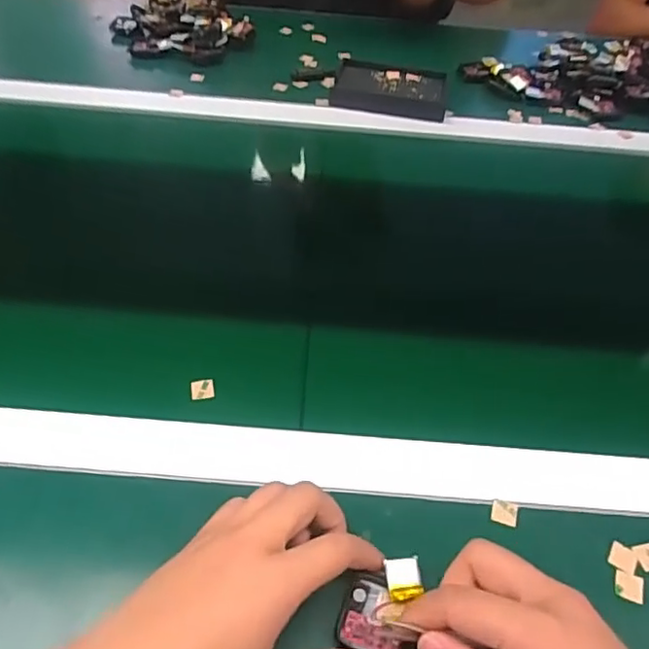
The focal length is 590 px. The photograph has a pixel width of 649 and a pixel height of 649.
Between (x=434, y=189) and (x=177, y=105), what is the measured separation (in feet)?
2.045

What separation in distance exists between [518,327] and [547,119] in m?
0.612

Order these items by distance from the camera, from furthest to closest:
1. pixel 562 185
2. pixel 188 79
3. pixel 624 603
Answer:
1. pixel 562 185
2. pixel 188 79
3. pixel 624 603

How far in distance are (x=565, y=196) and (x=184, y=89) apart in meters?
0.854

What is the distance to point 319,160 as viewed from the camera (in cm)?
132.9

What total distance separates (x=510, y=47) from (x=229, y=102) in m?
0.638

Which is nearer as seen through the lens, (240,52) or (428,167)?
(240,52)

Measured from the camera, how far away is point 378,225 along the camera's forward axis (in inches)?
46.15

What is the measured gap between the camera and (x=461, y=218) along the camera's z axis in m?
1.220

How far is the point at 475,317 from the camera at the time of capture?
1.275m

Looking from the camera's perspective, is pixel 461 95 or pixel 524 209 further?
pixel 524 209

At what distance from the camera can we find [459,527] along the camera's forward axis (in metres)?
0.366

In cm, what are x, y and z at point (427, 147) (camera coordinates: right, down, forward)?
(22.3, -38.3, 127.6)

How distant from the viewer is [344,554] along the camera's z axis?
11.94 inches

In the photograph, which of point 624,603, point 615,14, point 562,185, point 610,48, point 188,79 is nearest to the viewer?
point 624,603

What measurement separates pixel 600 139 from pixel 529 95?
0.128 m

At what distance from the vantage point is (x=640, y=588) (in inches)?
13.53

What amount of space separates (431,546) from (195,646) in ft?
0.511

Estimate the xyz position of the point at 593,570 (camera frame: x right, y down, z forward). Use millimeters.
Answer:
(161, 147, 354)

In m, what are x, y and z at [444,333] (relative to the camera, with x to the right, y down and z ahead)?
(0.255, 0.020, 1.258)

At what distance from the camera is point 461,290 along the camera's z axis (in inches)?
49.56

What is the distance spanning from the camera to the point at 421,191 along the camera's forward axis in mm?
1171

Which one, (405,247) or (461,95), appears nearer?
(461,95)
